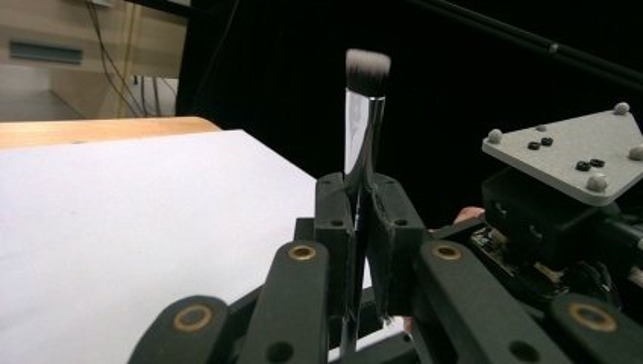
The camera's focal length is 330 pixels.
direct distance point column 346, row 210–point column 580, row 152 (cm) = 12.0
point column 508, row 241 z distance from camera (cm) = 16.4
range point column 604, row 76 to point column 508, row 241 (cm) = 105.2
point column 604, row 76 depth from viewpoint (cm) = 89.8
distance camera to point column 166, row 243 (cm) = 30.6
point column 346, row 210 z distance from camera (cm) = 8.7
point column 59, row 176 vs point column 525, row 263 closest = point column 525, row 263
